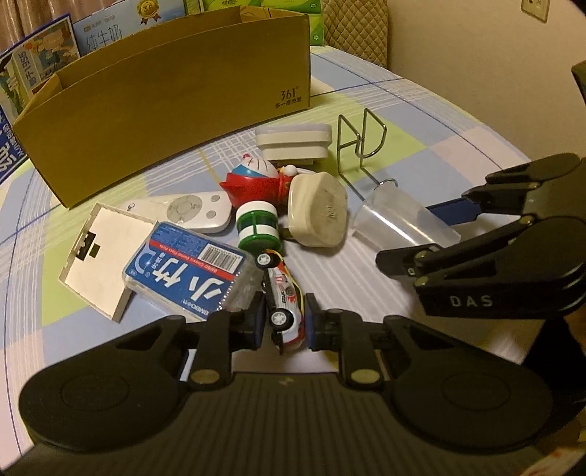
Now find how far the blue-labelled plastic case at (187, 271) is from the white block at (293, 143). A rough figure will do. 5 in
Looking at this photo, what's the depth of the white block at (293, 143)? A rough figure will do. 8 in
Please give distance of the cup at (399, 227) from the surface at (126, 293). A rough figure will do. 8 in
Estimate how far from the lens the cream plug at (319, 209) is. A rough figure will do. 7 in
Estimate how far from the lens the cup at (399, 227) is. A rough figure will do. 7 in
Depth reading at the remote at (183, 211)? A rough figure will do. 8 in
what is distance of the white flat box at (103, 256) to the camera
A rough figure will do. 8 in
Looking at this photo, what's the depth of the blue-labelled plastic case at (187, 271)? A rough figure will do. 6 in
